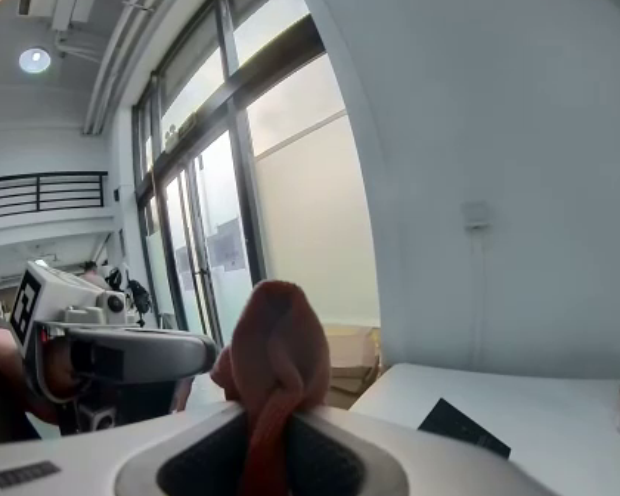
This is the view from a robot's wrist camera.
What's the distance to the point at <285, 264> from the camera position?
1505 mm
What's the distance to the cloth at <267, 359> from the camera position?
89 mm
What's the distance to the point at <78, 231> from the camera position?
2827 mm
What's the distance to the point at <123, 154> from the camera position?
2956 mm
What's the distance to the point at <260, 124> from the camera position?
1573 mm
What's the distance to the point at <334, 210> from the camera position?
1297 mm
